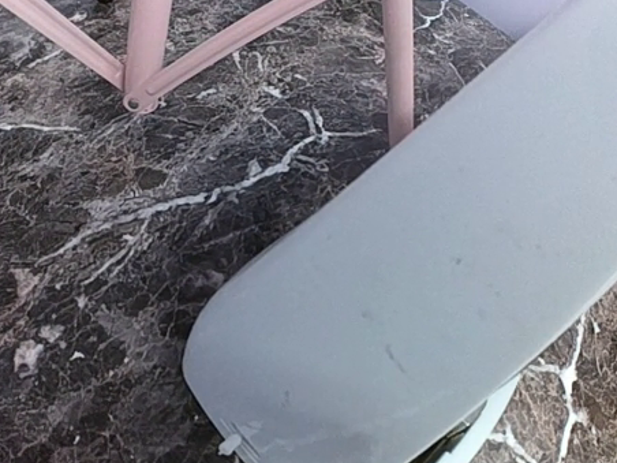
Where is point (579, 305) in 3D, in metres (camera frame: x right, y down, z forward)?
(0.044, 0.012, 0.066)

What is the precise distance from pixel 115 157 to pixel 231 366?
153 millimetres

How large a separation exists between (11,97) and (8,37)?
71 mm

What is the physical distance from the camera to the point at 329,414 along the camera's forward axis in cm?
11.6

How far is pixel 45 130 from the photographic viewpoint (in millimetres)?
234

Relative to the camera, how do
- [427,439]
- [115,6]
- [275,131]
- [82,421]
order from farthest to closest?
[115,6] → [275,131] → [82,421] → [427,439]

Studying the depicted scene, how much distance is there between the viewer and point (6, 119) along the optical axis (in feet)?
0.76

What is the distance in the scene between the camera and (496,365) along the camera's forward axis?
3.17 inches

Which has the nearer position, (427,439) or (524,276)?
(524,276)

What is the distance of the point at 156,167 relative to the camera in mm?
243

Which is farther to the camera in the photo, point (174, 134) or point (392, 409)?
point (174, 134)

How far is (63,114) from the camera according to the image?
0.803 ft

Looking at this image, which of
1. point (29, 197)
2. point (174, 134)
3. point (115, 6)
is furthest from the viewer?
point (115, 6)

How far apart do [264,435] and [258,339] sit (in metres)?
0.04

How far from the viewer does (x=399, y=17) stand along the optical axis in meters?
0.18

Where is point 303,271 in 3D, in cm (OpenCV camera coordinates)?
(-0.1, 0.9, 10.3)

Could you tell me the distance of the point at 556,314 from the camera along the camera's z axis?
7.0cm

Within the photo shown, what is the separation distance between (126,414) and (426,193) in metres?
0.15

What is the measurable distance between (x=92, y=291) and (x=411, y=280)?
15.9cm

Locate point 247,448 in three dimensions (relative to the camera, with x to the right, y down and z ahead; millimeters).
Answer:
(-23, 79, 157)

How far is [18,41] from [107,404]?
257 mm

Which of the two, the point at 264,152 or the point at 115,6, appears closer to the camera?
the point at 264,152

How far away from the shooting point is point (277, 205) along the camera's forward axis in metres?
0.25
